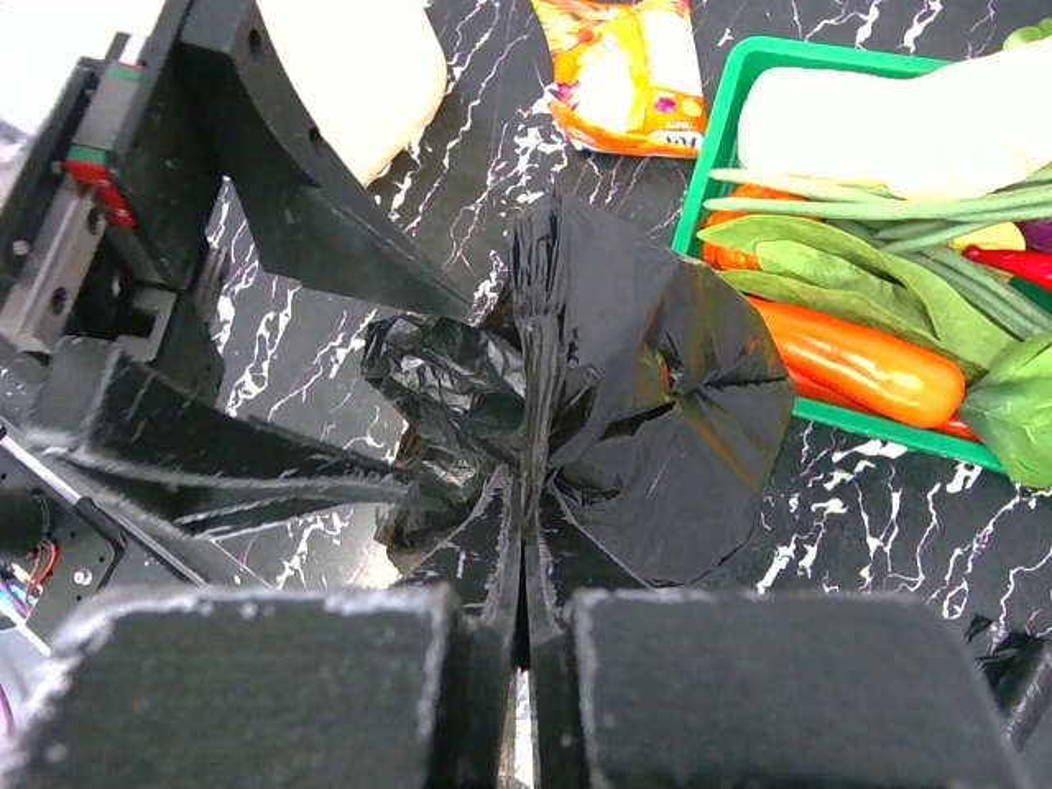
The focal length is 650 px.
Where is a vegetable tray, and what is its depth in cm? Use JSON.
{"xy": [761, 53], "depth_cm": 43.8}
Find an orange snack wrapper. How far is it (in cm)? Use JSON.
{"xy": [627, 97], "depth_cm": 47.5}
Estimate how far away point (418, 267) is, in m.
0.217
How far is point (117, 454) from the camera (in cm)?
13.5
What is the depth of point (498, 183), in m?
0.535
